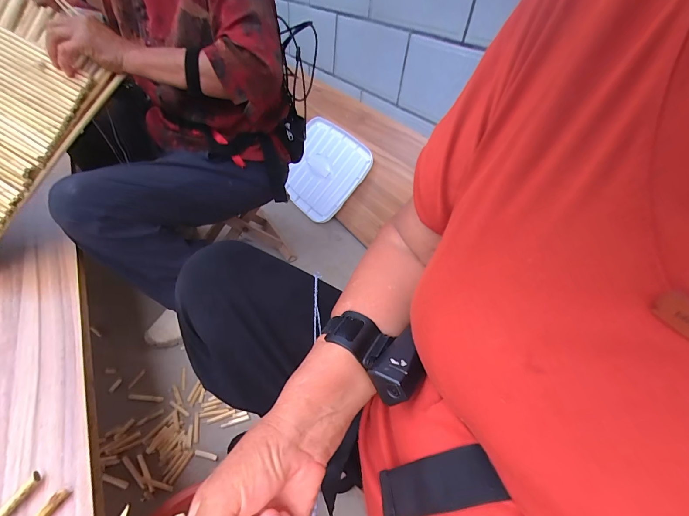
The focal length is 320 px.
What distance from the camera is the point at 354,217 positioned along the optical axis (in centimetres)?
111.3

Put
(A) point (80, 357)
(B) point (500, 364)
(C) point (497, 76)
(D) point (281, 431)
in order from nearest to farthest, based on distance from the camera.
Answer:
(B) point (500, 364)
(C) point (497, 76)
(D) point (281, 431)
(A) point (80, 357)

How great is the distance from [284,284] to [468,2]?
2.725ft

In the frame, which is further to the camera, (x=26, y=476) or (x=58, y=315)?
(x=58, y=315)

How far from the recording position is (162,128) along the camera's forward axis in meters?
0.686

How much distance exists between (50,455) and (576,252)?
1.726ft

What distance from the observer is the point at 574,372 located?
14.9 centimetres

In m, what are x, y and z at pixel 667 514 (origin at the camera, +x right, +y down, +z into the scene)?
(0.120, 0.095, 0.119)

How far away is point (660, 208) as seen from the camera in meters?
0.129

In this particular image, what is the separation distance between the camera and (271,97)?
576 mm

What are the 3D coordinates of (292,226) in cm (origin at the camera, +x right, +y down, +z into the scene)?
(-17.7, -10.6, 109.5)

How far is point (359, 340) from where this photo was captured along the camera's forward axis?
0.273 meters

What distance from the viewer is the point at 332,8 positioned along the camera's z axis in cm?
120.0

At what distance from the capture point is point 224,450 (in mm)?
608

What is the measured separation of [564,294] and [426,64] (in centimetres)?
96.3

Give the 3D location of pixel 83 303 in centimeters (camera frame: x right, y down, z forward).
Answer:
(-40.9, 7.1, 50.4)

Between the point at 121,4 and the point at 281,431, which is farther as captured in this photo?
the point at 121,4

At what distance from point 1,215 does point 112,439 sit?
0.431 meters

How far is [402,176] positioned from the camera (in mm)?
1039

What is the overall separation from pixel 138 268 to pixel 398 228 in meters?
0.540

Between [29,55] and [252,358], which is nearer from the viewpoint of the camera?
[252,358]

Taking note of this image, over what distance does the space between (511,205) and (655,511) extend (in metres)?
0.139

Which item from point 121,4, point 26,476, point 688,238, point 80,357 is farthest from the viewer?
point 121,4
